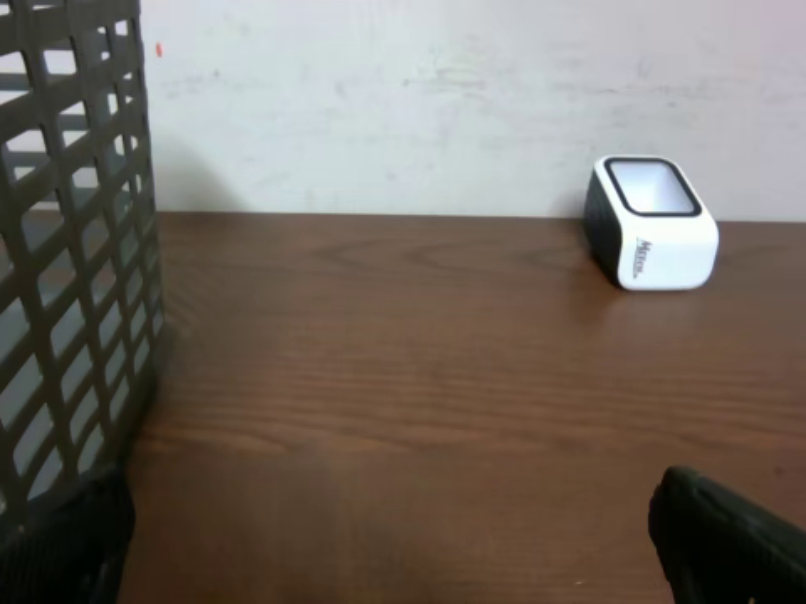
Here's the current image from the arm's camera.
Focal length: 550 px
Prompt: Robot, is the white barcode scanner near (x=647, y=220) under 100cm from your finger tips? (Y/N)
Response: Y

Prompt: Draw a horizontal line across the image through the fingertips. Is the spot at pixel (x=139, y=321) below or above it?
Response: above

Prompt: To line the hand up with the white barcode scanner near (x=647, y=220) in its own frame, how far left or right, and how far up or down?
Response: right 22.0cm; down 6.9cm

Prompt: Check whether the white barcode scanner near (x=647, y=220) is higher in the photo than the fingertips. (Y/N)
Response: Y

